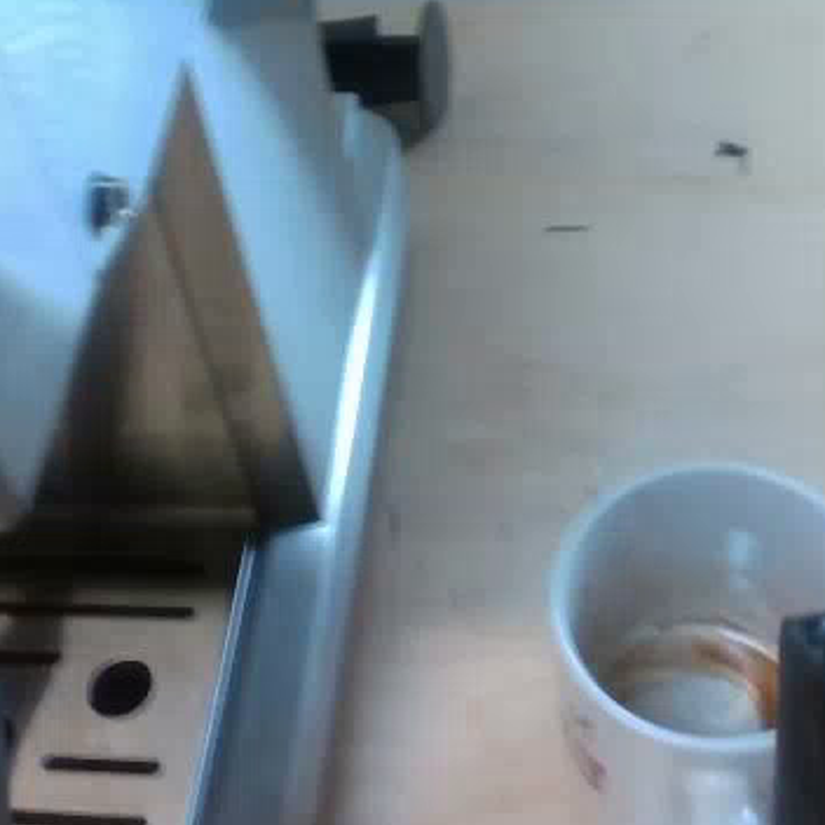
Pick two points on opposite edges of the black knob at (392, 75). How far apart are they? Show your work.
Real span ≈ 4.6 cm
Endpoints: (384, 34), (406, 146)
Apparent span = √((406 - 384)² + (146 - 34)²) = 114 px
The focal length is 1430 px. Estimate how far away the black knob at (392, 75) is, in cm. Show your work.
Distance = focal length · real span / apparent span = 1430 · 4.6 / 114 = 57.7 cm
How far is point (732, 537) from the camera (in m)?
0.396
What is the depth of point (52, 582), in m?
0.434
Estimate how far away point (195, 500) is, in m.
0.434
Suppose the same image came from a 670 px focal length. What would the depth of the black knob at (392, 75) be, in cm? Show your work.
Distance = focal length · real span / apparent span = 670 · 4.6 / 114 = 27.0 cm
